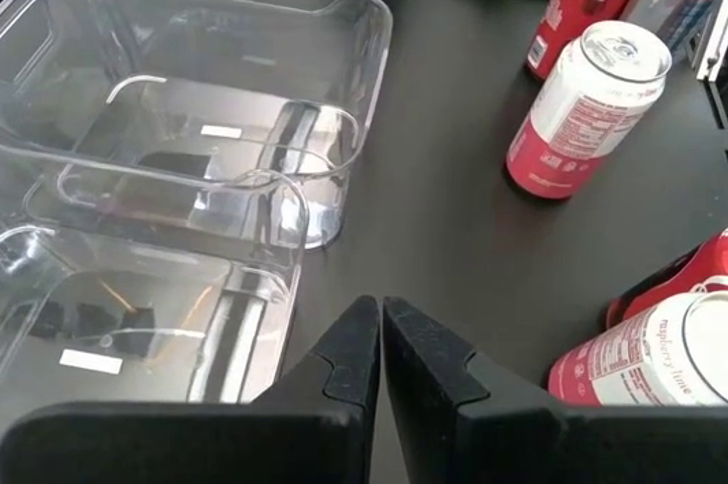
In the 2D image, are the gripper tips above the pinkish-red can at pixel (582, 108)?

No.

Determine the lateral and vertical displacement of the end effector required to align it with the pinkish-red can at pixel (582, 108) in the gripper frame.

Move the gripper 142 millimetres right and 40 millimetres up.

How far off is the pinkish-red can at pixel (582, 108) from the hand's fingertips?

About 246 millimetres straight-line.

